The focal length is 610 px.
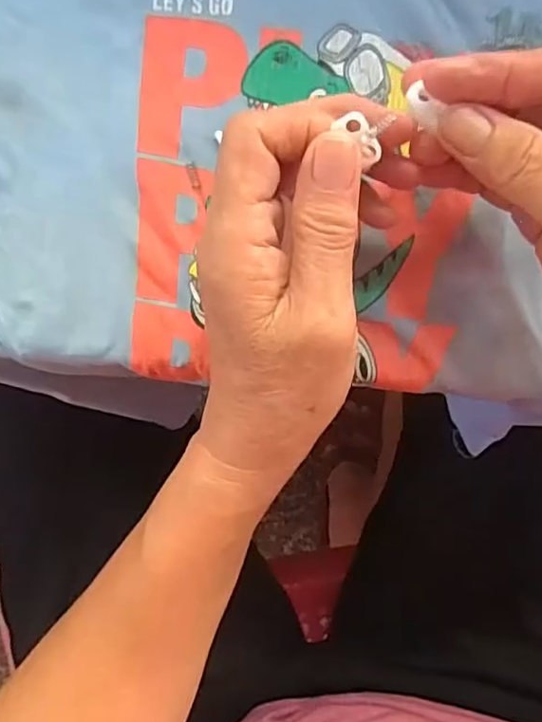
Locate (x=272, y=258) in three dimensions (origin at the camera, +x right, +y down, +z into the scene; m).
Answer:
(0.001, -0.035, 0.205)

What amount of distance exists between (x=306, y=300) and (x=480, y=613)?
1.011ft

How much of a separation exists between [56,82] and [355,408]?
0.582 meters

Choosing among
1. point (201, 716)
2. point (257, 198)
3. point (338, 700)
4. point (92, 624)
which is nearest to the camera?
point (257, 198)

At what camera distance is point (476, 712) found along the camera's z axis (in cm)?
38.3

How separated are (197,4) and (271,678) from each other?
423 millimetres

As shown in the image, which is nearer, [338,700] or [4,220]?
[4,220]

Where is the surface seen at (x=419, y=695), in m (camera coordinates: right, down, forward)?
(0.100, 0.224, 0.403)

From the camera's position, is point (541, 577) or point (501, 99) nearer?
point (501, 99)

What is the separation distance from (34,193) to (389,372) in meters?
0.177

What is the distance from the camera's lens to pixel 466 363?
27.0cm

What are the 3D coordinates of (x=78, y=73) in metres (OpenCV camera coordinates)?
(-0.084, -0.127, 0.271)

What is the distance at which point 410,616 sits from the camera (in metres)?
0.427

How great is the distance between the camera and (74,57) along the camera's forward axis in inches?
10.68

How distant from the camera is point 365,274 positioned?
0.896 feet

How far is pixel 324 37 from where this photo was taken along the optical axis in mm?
271

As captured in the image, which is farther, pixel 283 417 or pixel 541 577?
pixel 541 577

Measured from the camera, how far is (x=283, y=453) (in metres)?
0.226

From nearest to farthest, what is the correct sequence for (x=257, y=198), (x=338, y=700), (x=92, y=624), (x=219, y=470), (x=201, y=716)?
(x=257, y=198), (x=219, y=470), (x=92, y=624), (x=338, y=700), (x=201, y=716)

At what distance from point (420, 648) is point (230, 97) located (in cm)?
36.9

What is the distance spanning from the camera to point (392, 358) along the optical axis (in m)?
0.273

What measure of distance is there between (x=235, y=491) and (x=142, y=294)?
9.7 centimetres

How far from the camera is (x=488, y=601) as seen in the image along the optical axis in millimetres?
404
